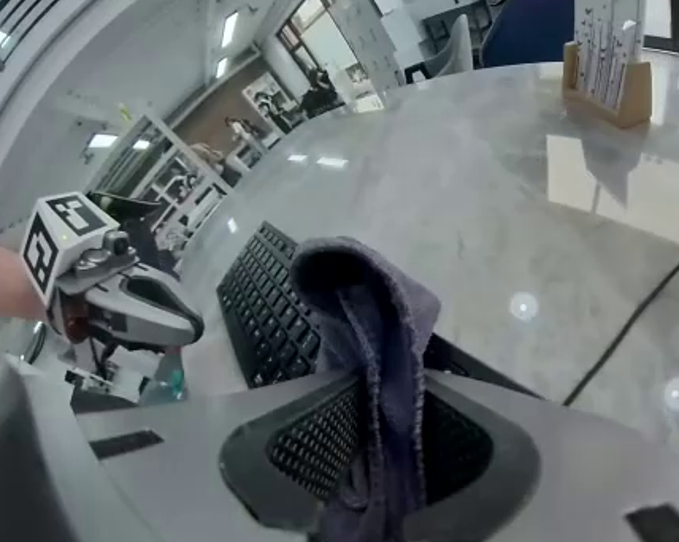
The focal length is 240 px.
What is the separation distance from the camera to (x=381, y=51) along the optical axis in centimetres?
258.4

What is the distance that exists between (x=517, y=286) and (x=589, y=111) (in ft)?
0.708

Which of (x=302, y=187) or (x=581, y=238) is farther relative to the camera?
(x=302, y=187)

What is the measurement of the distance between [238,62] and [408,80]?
5.342 m

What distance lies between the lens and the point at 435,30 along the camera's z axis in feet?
6.363

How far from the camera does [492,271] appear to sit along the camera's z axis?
0.432 ft

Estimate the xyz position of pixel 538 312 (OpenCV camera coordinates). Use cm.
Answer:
(10.7, 2.6, 10.2)

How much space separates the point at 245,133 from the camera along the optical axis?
490.6 centimetres

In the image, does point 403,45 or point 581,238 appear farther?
point 403,45

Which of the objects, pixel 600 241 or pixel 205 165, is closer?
pixel 600 241

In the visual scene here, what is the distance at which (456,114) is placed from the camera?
0.832 feet

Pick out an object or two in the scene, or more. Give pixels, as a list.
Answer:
- cloth (372, 312)

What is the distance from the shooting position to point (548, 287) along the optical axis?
104 millimetres

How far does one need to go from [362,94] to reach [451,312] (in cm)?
526.3

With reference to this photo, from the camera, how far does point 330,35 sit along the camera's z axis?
10.540 feet

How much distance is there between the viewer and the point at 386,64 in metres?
2.731

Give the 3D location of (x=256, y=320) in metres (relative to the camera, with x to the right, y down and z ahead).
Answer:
(-0.079, 0.047, 0.227)

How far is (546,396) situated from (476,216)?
0.131 meters
